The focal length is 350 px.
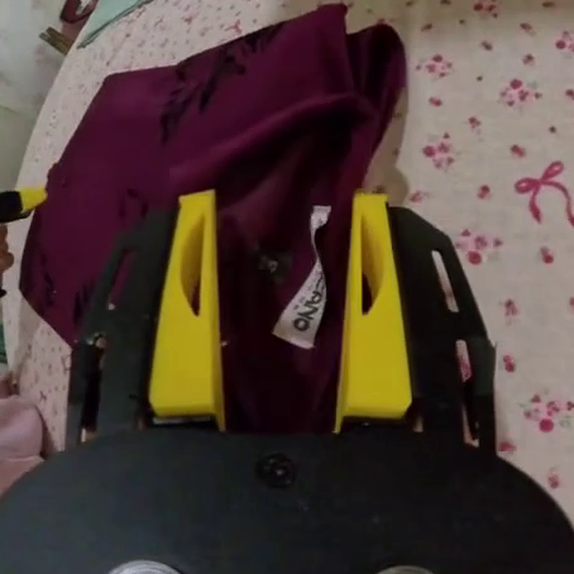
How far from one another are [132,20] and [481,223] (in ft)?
1.973

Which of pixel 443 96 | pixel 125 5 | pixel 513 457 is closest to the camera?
pixel 513 457

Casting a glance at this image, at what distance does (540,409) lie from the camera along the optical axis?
11.6 cm

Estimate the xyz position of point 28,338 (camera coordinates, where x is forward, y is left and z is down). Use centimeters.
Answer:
(41.4, 35.0, 9.0)

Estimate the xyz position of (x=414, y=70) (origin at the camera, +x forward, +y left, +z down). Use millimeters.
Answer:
(159, -71, -113)

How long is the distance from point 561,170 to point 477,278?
59 mm

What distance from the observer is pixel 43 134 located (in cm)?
59.2

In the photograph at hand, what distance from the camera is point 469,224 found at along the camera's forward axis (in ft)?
0.459

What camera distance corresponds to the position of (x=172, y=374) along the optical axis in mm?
71

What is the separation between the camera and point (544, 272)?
12.1 cm

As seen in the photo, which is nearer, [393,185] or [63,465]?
[63,465]

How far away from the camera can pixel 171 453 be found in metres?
0.054

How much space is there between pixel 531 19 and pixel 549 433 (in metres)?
0.192

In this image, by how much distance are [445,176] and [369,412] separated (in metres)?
0.122

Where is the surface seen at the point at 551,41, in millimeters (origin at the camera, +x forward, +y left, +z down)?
(115, -134, -109)

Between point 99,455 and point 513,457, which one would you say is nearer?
point 99,455

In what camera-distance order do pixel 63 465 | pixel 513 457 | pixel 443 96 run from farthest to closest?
pixel 443 96
pixel 513 457
pixel 63 465

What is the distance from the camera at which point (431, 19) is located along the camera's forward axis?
153 mm

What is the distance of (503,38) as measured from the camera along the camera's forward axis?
13.0cm

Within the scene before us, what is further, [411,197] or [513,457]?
[411,197]

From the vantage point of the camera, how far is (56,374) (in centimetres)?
34.4

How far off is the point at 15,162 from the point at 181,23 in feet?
6.103

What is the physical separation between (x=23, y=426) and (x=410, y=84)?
1.631ft
